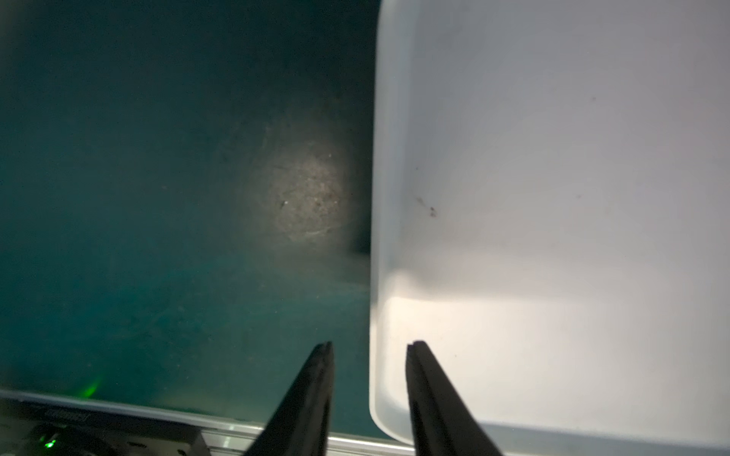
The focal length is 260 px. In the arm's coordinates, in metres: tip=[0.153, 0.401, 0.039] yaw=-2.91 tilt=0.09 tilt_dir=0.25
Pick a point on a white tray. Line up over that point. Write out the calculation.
White tray: at (551, 193)
Spot straight below the gripper: (369, 318)
Offset right in the image: about 0.061 m
Offset up in the image: about 0.058 m
Image right, in the arm's axes = (cos(yaw), sin(yaw)) = (cos(-2.91), sin(-2.91)) = (-0.973, -0.230)
Image up, in the arm's axes = (-sin(yaw), cos(yaw)) = (0.230, -0.973)
Move = offset right * image right + offset up * image up = 0.061 * (-0.973, -0.230) + 0.058 * (0.230, -0.973) = (-0.046, -0.070) m
New position = tip + move = (0.153, 0.401) + (-0.046, -0.070) = (0.107, 0.331) m
Distance to move = sqrt((-0.046)^2 + (-0.070)^2) = 0.084 m
Lined up already (within 0.02 m)? 0.084 >= 0.02, so no
